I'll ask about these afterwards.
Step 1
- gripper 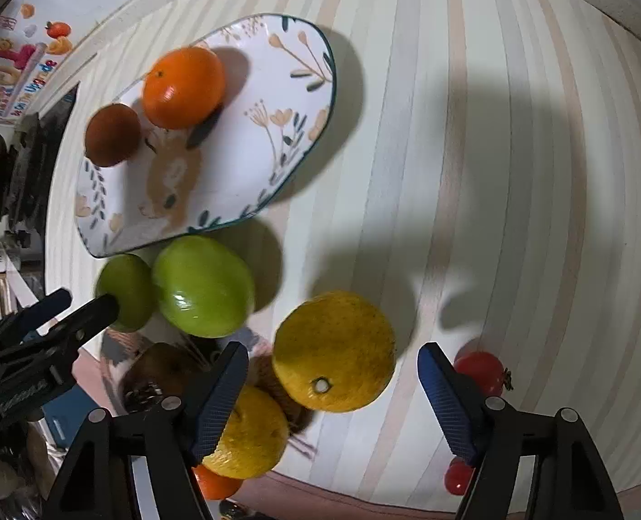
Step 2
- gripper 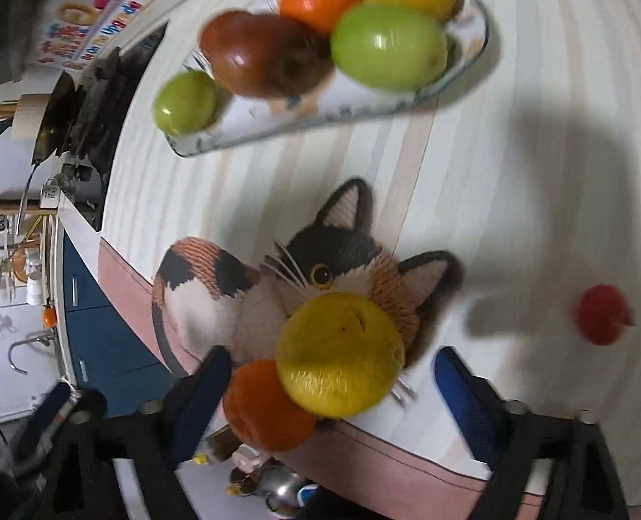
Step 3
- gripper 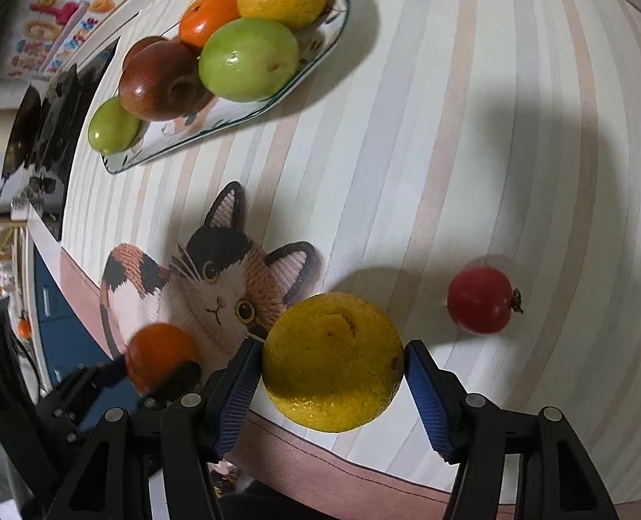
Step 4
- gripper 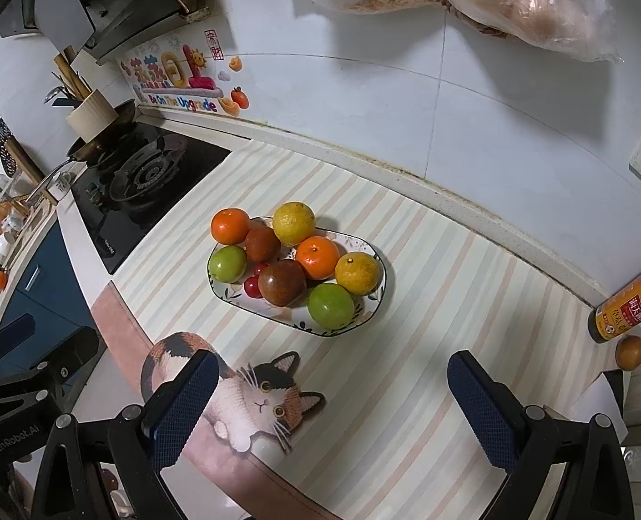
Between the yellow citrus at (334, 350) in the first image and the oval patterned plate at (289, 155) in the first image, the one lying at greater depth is the oval patterned plate.
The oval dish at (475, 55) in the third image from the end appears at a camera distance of 9.8 centimeters.
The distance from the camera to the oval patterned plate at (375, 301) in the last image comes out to 36.4 centimeters.
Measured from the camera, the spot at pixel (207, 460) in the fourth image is 29.7 centimeters away.
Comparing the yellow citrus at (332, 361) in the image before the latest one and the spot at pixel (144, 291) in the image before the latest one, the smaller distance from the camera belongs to the yellow citrus at (332, 361) in the image before the latest one.
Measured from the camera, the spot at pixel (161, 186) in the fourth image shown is 58.7 centimeters away.
